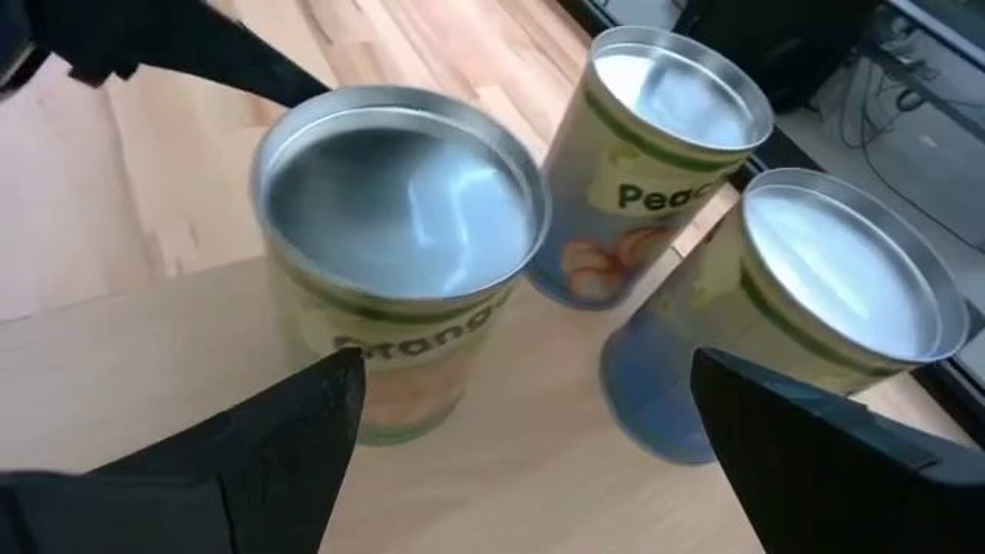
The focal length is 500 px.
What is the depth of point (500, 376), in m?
0.20
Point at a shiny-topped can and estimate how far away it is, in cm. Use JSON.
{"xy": [668, 116], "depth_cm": 15.8}
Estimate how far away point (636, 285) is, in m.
0.23
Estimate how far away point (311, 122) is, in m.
0.12
